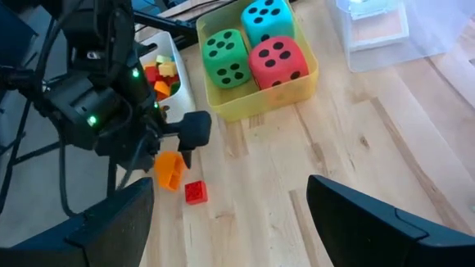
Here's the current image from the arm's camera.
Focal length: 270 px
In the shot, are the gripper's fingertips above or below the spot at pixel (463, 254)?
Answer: Above.
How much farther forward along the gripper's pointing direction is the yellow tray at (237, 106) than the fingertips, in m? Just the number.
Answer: 0.36
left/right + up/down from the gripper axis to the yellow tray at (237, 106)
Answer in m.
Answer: 0.03 to the right, 0.04 down
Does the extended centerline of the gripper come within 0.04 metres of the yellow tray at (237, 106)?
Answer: No.
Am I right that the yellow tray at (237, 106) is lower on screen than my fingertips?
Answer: No.
